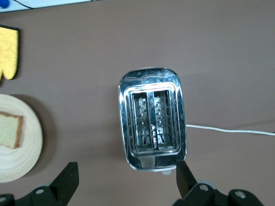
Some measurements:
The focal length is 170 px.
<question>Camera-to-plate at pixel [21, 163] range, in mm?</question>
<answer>578 mm</answer>
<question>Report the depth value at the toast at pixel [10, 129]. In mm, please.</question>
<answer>581 mm</answer>
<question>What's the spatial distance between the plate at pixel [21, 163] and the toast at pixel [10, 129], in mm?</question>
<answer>125 mm</answer>
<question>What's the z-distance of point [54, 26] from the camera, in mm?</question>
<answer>579 mm</answer>
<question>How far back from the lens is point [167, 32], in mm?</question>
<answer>560 mm</answer>
